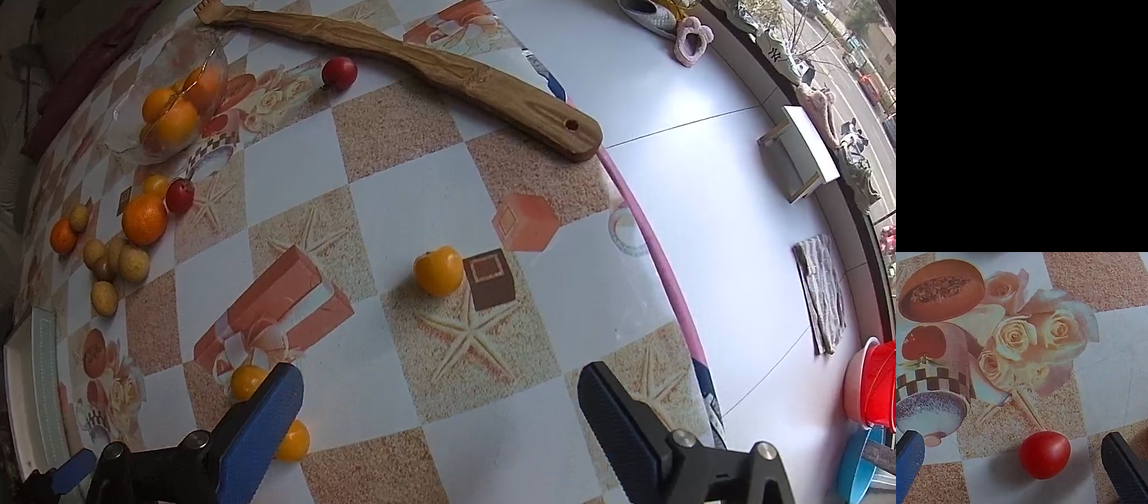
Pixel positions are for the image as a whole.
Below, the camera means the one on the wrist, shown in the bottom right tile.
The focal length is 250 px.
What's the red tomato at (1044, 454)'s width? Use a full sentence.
A gripper closing on the red tomato at (1044, 454) needs an opening of about 0.9 inches.
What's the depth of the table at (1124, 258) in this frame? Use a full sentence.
Along the camera's viewing axis, the table at (1124, 258) is 5.5 inches out.
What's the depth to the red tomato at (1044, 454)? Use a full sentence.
Relative to the camera, the red tomato at (1044, 454) sits at a depth of 4.1 inches.
